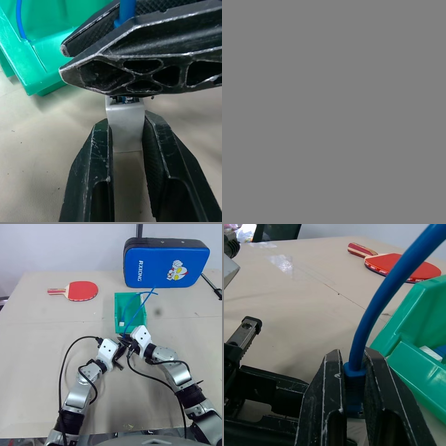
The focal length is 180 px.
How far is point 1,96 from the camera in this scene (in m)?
0.140

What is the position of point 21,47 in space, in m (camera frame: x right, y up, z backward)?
(-0.054, 0.039, -0.110)

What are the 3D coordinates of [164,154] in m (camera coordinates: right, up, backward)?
(0.019, -0.015, -0.064)

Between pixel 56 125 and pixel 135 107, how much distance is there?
58 millimetres

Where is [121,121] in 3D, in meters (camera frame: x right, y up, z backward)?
(0.005, -0.005, -0.087)

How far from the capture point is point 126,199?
3.21 inches

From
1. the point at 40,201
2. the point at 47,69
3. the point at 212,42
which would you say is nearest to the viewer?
the point at 212,42

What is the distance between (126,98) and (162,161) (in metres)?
0.034

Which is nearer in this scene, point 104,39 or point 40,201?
point 104,39

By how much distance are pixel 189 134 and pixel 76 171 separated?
7.8 cm

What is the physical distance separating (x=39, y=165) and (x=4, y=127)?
0.039 metres

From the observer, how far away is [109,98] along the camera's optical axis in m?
0.088

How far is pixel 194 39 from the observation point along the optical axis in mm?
54

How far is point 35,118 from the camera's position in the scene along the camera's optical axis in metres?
0.121

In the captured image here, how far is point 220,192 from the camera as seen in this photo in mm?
90

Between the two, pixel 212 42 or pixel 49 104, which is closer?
pixel 212 42

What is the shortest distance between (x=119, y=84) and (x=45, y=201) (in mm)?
67

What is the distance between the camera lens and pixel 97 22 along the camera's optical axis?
8.2 cm

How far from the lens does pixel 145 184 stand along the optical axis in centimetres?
8.6

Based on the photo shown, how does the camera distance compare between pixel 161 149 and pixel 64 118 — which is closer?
pixel 161 149

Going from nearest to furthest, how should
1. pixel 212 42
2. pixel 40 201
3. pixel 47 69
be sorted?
pixel 212 42, pixel 40 201, pixel 47 69

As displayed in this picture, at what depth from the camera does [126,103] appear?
0.084 metres

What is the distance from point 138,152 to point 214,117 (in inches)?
2.32
